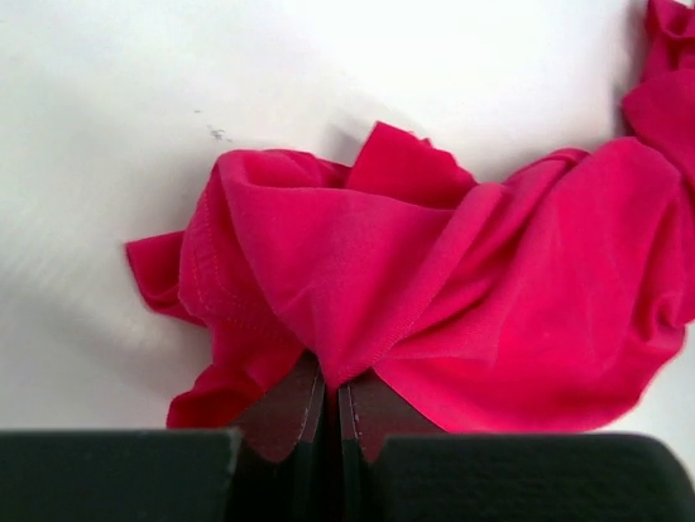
[request] What's the depth to the point at x=498, y=177? (in m)
[reply] Around 0.303 metres.
[request] From the camera, how far is the point at x=680, y=405? (in m)
[reply] Around 0.364 metres.
[request] depth from camera for the point at x=196, y=219
(in m)
[reply] Around 0.173 metres.
[request] what's the real distance the point at x=444, y=372 to the point at x=498, y=177
(in m)
[reply] Around 0.149 metres.
